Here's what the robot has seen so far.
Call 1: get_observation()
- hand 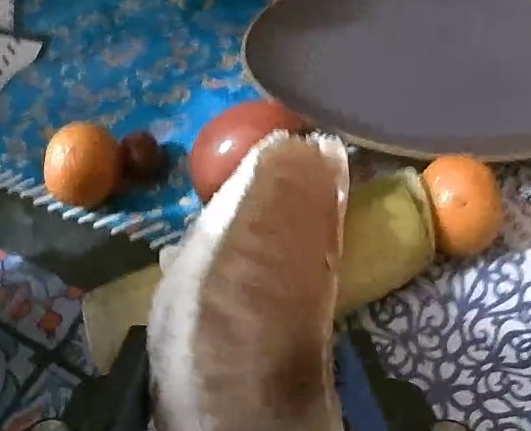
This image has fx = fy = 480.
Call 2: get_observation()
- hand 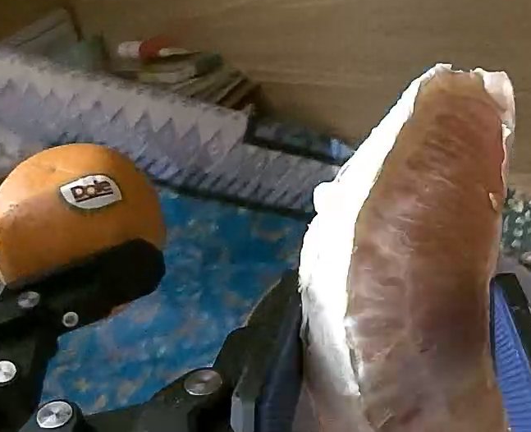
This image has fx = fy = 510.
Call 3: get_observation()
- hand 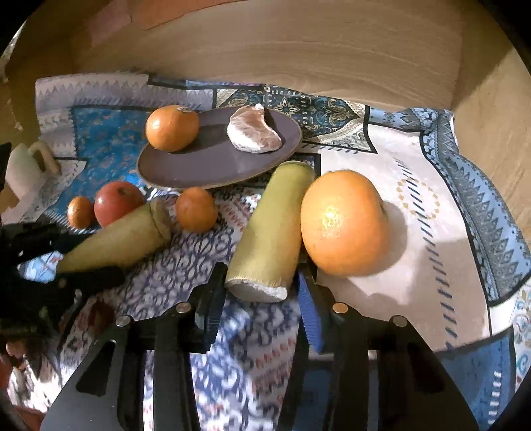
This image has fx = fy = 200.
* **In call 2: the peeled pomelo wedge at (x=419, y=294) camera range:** 10.1 centimetres
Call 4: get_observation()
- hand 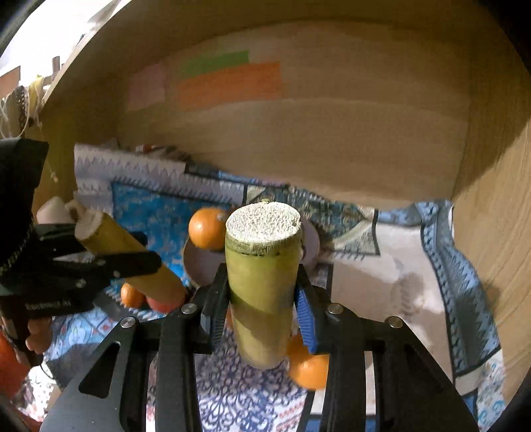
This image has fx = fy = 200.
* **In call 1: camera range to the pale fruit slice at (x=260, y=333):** 10.3 centimetres
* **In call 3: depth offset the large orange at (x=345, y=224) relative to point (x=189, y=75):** -18.7 centimetres
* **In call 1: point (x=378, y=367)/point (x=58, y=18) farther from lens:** Point (x=58, y=18)
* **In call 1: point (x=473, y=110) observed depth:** 20.5 centimetres
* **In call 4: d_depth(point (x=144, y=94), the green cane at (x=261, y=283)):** 25.2 centimetres
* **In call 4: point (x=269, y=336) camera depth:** 10.1 centimetres
